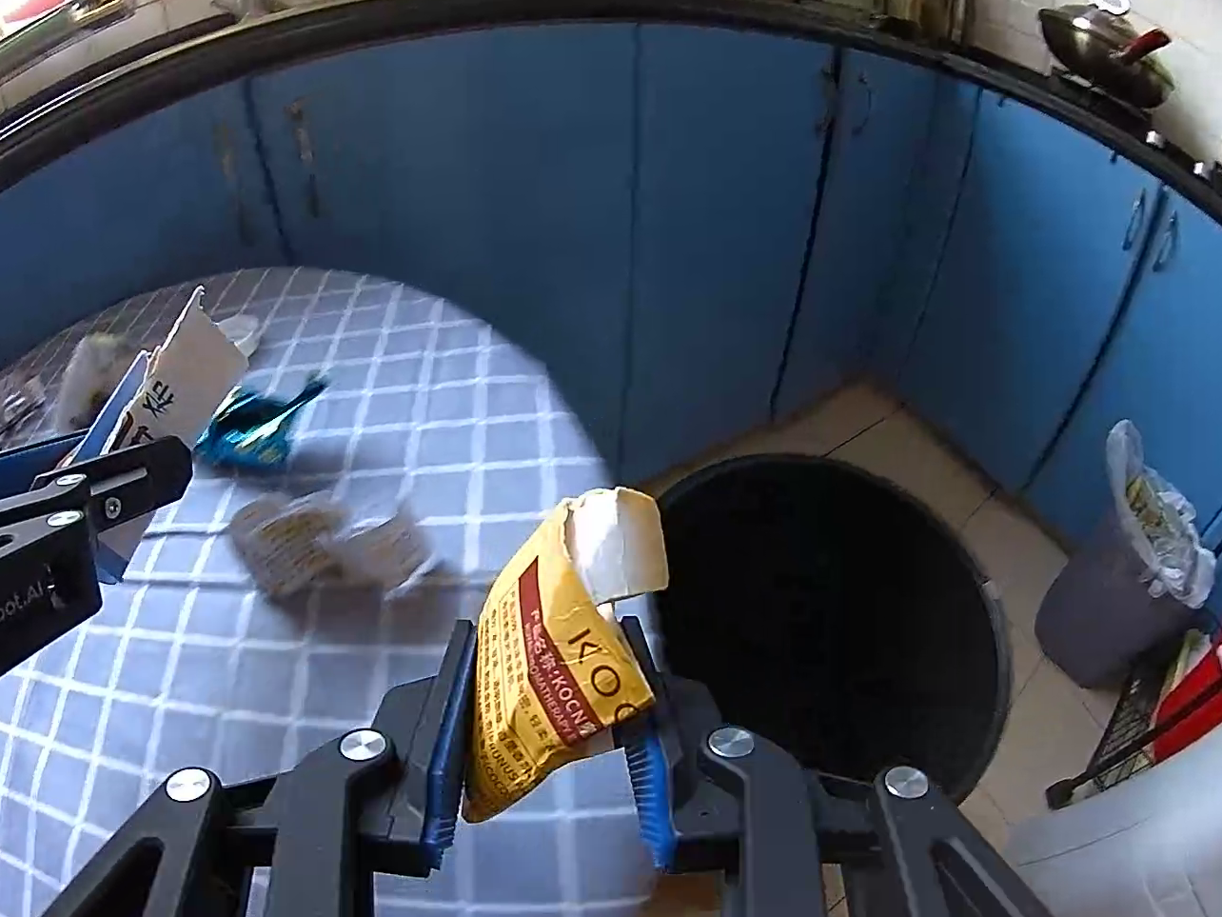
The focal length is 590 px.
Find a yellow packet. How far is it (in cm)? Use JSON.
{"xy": [559, 674], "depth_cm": 8.2}
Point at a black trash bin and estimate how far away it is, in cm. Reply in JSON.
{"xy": [839, 623], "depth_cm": 37.3}
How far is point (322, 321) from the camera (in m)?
0.307
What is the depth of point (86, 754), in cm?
14.2
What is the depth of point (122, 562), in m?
0.131
